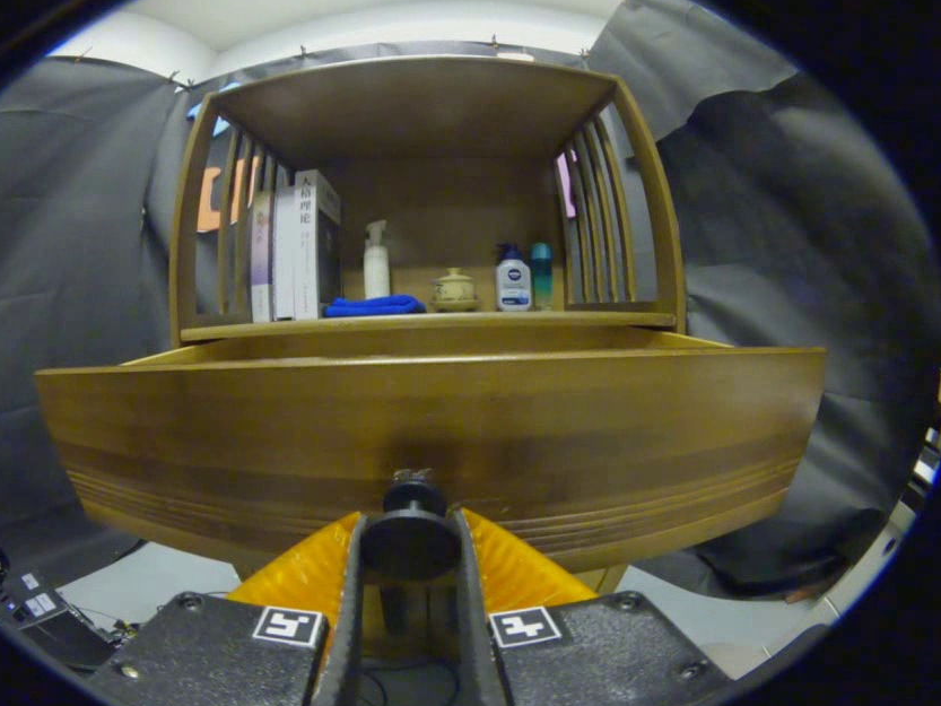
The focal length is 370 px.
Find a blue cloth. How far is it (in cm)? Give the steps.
Position in the image: (395, 305)
Endpoints: (325, 308), (421, 303)
Size in the image = √((421 - 325)² + (308 - 303)²) = 96 px
Real size ≈ 14.3 cm
Depth = focal length × real size / size in the image = 370 × 14.3 / 96 = 55.1 cm
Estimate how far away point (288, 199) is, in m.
0.48
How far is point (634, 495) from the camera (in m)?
0.14
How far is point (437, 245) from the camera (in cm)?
64.7
